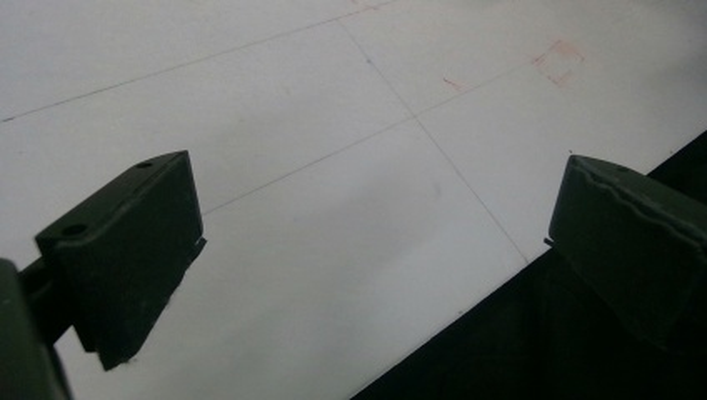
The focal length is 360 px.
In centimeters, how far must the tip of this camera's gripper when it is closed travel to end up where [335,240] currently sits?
7.2

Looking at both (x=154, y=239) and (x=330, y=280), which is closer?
(x=154, y=239)

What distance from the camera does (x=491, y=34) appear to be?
269 mm

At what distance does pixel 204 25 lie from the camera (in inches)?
8.88

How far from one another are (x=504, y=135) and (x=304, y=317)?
0.543 feet

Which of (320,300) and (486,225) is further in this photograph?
(486,225)

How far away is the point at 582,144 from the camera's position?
0.781ft

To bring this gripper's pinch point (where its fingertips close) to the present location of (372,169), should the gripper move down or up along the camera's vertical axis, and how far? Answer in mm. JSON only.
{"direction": "up", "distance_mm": 23}

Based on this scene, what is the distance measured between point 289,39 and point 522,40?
17.5 cm

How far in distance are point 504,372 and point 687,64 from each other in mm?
307

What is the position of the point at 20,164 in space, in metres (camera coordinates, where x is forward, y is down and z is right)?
(0.169, -0.017, -0.156)

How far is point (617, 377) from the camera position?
0.573ft

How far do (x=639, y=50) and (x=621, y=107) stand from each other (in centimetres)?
7.3

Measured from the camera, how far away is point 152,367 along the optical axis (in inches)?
5.65

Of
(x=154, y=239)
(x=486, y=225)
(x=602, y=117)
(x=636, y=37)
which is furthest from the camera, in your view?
(x=636, y=37)

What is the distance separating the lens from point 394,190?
0.20 m

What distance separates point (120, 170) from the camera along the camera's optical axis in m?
0.17

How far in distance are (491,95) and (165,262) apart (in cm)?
22.9

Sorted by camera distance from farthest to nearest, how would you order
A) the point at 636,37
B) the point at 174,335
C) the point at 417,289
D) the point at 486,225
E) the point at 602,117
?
the point at 636,37 → the point at 602,117 → the point at 486,225 → the point at 417,289 → the point at 174,335

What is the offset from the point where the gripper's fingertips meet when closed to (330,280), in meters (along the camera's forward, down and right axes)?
(0.059, 0.032, -0.021)

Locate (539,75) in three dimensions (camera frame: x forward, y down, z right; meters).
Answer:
(0.259, -0.089, 0.135)

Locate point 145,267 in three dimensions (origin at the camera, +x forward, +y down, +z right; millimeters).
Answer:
(68, 13, -39)

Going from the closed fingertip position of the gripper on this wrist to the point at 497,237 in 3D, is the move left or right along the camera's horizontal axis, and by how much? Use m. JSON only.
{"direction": "right", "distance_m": 0.069}

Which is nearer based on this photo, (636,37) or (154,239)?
(154,239)

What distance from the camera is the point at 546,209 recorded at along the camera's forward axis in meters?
0.21

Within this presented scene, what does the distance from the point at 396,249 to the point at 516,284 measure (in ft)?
0.22

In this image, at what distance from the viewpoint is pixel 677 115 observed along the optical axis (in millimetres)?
267
